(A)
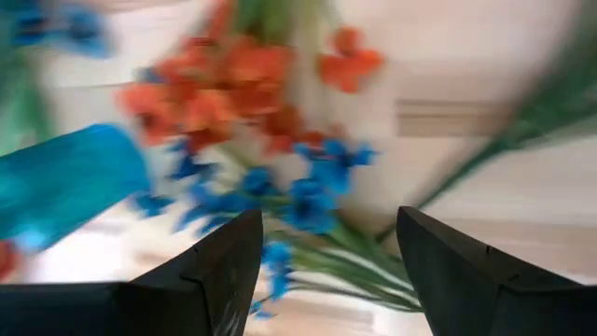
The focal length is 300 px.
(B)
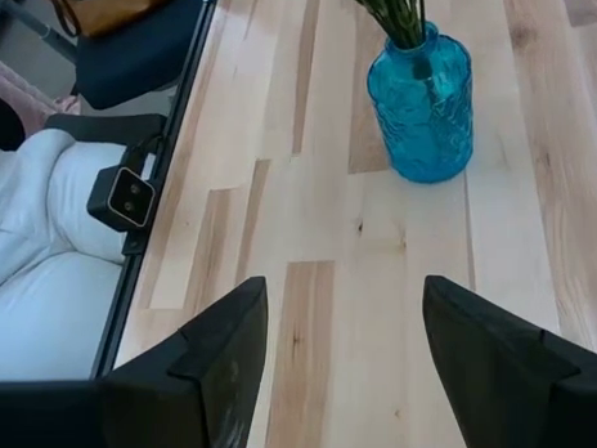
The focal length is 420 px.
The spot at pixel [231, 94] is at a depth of 446 millimeters.
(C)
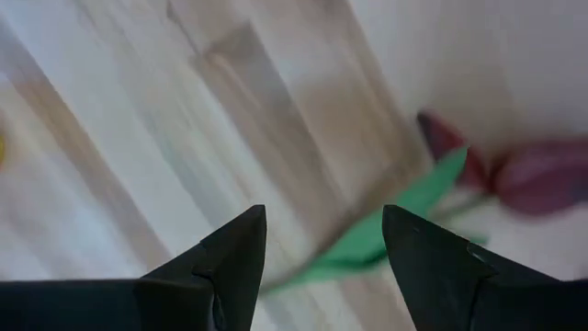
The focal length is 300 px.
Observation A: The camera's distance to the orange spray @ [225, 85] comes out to 192 millimeters.
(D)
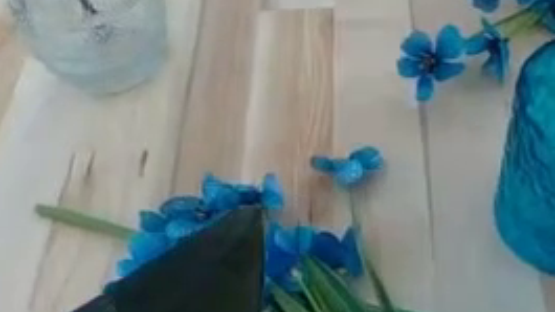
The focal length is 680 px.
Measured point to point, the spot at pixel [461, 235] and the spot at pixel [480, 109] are 73 millimeters apart.
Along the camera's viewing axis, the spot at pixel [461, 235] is 293 millimeters out.
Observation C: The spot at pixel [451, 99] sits 130 millimeters from the camera.
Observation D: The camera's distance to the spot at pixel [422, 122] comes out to 333 millimeters.
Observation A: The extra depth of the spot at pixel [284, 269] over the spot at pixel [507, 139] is 90 millimeters.
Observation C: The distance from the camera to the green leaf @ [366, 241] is 162 millimeters.
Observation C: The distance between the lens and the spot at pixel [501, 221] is 142 millimeters.
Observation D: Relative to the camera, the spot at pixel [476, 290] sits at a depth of 277 millimeters.
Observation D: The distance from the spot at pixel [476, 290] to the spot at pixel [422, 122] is 92 millimeters.
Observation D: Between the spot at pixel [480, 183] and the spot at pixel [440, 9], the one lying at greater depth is the spot at pixel [440, 9].
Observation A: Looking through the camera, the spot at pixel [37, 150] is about 191 millimeters away.
